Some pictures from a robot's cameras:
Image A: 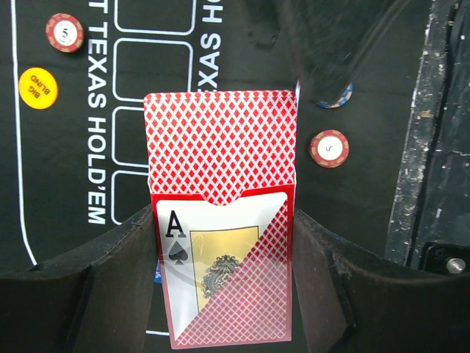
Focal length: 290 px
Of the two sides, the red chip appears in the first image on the right.
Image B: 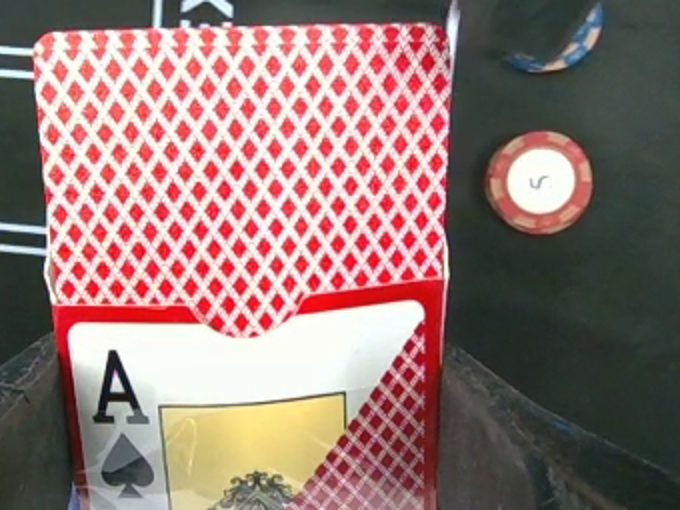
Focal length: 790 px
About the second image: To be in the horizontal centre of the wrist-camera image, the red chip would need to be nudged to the left.
